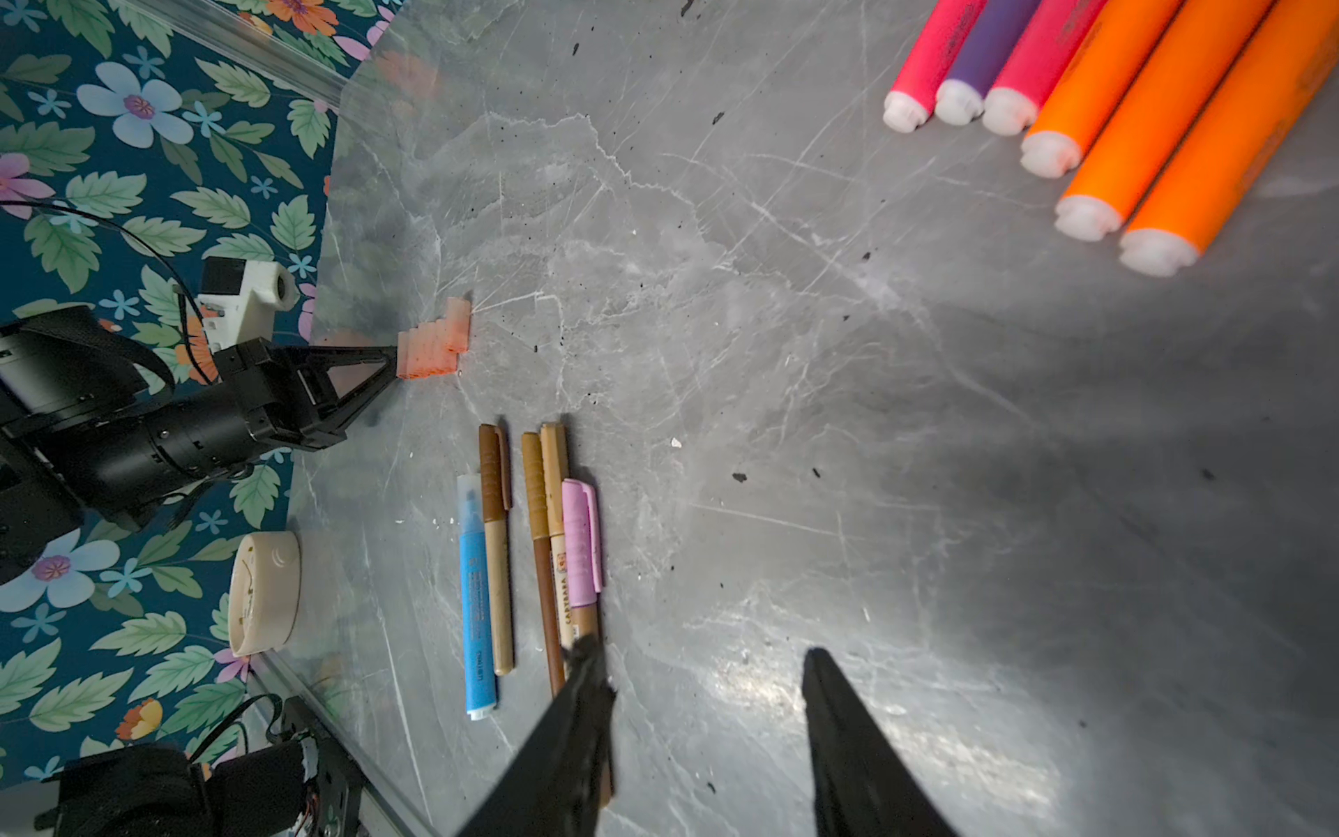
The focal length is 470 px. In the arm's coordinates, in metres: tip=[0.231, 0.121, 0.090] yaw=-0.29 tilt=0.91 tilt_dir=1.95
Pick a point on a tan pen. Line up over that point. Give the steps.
Tan pen: at (495, 469)
Going straight down, the gripper lands at: (849, 612)
Gap right in the image ≈ -0.212 m
Gap up in the image ≈ 0.055 m
Image right, in the arm's axes = (cos(yaw), sin(yaw)) = (cos(-0.29), sin(-0.29)) = (0.958, -0.286)
Image up, in the arm's axes = (-sin(yaw), cos(yaw)) = (0.286, 0.958)
Move = gap right × image right + gap up × image up = -0.212 × (0.958, -0.286) + 0.055 × (0.286, 0.958) = (-0.187, 0.113) m
New position = tip + move = (0.231, 0.121) + (-0.187, 0.113) = (0.044, 0.234) m
Distance to move = √((-0.187)² + 0.113²) = 0.218 m
Lined up already (within 0.02 m)? 0.218 ≥ 0.02, so no
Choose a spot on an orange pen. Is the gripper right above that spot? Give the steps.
Orange pen: at (1206, 36)
Going straight down, the gripper lands at: (849, 612)
Gap right in the image ≈ 0.101 m
Gap up in the image ≈ 0.133 m
Image right, in the arm's axes = (cos(yaw), sin(yaw)) = (cos(-0.29), sin(-0.29)) = (0.958, -0.286)
Image up, in the arm's axes = (-sin(yaw), cos(yaw)) = (0.286, 0.958)
Move = gap right × image right + gap up × image up = 0.101 × (0.958, -0.286) + 0.133 × (0.286, 0.958) = (0.135, 0.099) m
New position = tip + move = (0.231, 0.121) + (0.135, 0.099) = (0.366, 0.220) m
Distance to move = √(0.135² + 0.099²) = 0.167 m
Lined up (within 0.02 m)? 0.167 ≥ 0.02, so no
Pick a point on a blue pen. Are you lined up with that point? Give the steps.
Blue pen: at (481, 684)
Going straight down, the gripper lands at: (849, 612)
Gap right in the image ≈ -0.215 m
Gap up in the image ≈ -0.061 m
Image right, in the arm's axes = (cos(yaw), sin(yaw)) = (cos(-0.29), sin(-0.29)) = (0.958, -0.286)
Image up, in the arm's axes = (-sin(yaw), cos(yaw)) = (0.286, 0.958)
Move = gap right × image right + gap up × image up = -0.215 × (0.958, -0.286) + (-0.061) × (0.286, 0.958) = (-0.223, 0.003) m
New position = tip + move = (0.231, 0.121) + (-0.223, 0.003) = (0.008, 0.124) m
Distance to move = √((-0.223)² + 0.003²) = 0.223 m
Lined up (within 0.02 m)? 0.223 ≥ 0.02, so no
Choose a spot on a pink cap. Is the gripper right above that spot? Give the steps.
Pink cap: at (579, 495)
Going straight down, the gripper lands at: (849, 612)
Gap right in the image ≈ -0.131 m
Gap up in the image ≈ 0.038 m
Image right, in the arm's axes = (cos(yaw), sin(yaw)) = (cos(-0.29), sin(-0.29)) = (0.958, -0.286)
Image up, in the arm's axes = (-sin(yaw), cos(yaw)) = (0.286, 0.958)
Move = gap right × image right + gap up × image up = -0.131 × (0.958, -0.286) + 0.038 × (0.286, 0.958) = (-0.115, 0.074) m
New position = tip + move = (0.231, 0.121) + (-0.115, 0.074) = (0.116, 0.195) m
Distance to move = √((-0.115)² + 0.074²) = 0.137 m
Lined up (within 0.02 m)? 0.137 ≥ 0.02, so no
